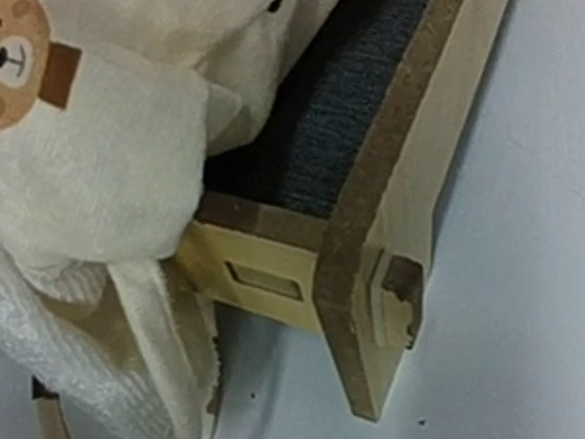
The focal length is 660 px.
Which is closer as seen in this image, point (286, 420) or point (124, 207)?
point (124, 207)

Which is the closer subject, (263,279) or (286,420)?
(263,279)

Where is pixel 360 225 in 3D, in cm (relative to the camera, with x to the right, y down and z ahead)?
(1.5, 0.1, 14.6)

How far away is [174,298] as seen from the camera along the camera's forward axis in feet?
0.586

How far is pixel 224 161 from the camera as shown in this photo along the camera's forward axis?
0.618 ft

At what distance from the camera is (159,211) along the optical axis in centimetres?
12.5

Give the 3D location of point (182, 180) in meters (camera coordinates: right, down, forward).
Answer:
(-0.021, -0.007, 0.123)

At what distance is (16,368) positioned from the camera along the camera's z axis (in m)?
0.265

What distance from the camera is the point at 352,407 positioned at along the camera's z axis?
0.725 ft

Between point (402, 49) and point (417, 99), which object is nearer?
point (417, 99)

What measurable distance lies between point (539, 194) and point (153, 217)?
0.189 meters

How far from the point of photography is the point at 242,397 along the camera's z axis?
241 mm

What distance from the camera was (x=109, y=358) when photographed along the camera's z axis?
15.2cm

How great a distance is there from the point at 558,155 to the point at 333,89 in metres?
0.125

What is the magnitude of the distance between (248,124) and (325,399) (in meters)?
0.115

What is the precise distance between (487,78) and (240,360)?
0.173 metres

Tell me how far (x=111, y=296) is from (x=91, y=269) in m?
0.013

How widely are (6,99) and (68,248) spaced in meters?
0.032

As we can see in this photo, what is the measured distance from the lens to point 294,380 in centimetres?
24.1

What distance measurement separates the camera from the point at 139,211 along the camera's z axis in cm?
12.5

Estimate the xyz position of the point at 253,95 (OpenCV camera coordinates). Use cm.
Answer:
(-1.0, -3.1, 16.3)

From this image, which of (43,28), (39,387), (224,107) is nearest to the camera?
(43,28)

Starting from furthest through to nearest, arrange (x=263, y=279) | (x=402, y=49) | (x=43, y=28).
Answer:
(x=402, y=49)
(x=263, y=279)
(x=43, y=28)
